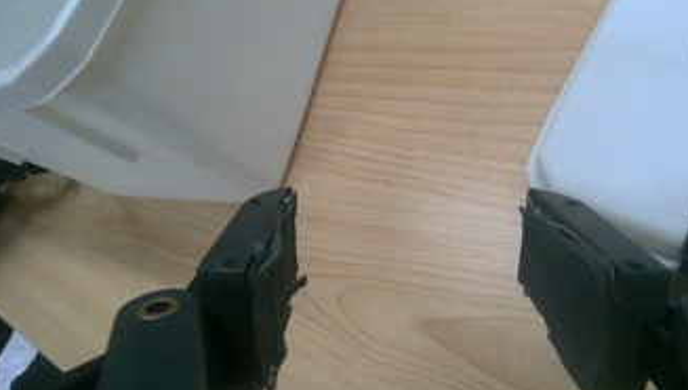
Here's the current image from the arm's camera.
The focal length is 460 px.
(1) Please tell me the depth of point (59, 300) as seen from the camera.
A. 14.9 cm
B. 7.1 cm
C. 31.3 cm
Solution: C.
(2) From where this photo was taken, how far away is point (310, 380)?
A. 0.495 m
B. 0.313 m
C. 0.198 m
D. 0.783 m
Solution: C.
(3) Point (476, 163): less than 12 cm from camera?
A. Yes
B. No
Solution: B.
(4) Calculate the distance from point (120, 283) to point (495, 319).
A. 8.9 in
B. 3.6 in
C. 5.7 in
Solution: A.
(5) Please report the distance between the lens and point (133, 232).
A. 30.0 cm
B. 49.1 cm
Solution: A.
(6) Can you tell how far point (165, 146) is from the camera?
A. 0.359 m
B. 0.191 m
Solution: B.
